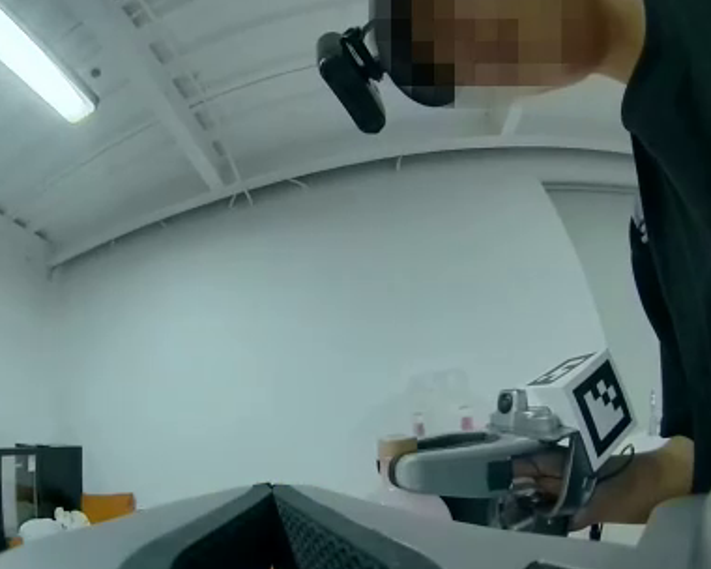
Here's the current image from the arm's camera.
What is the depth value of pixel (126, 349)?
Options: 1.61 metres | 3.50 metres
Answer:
1.61 metres
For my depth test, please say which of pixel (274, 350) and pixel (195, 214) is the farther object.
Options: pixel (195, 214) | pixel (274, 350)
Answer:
pixel (195, 214)
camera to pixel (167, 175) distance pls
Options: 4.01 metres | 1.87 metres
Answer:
1.87 metres
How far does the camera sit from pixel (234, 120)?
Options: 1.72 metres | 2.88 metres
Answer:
1.72 metres
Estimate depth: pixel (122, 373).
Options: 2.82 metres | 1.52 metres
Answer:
1.52 metres
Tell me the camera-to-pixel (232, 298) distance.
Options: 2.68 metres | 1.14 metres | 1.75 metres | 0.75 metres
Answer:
1.75 metres
